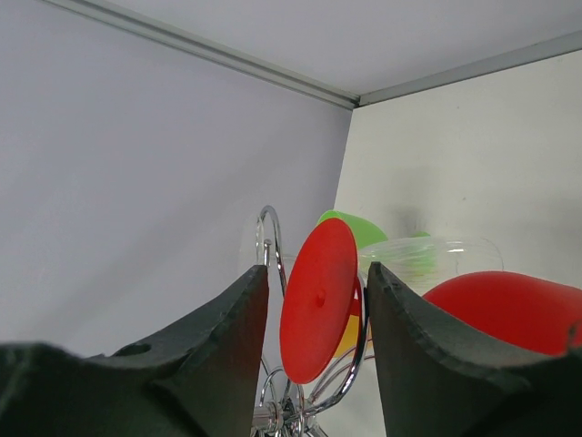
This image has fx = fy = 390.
> What distance is there between the surface at [347, 24] and the surface at [425, 119]? A rough figure will do. Tell me briefly.
My estimate is 199 mm.
> Checking: how far is the surface at [425, 119] from my camera right now? A rough figure will do. Tell me briefly.
Approximately 634 mm.
> Looking at this photo, what's the depth of the surface at [292, 30]? A rough figure will do. Tell me briefly.
Its depth is about 607 mm.
> Where along the depth axis is the surface at [545, 417], counting from the camera? A rough figure will do. Tell me briefly.
Its depth is about 36 mm.
> From where this photo was taken, how far away is the surface at [347, 24]? A rough figure will do. Tell me briefly.
Roughly 550 mm.
> Would you say the surface at [566, 63] sits under 190 mm away from the camera? Reply YES or NO.
NO
> Give me the range from the camera to the surface at [369, 295]. A rough figure will do. Tell me briefly.
Maybe 137 mm.
> depth of the surface at [542, 177]
A rough figure will do. Tell me briefly.
It's about 433 mm away.
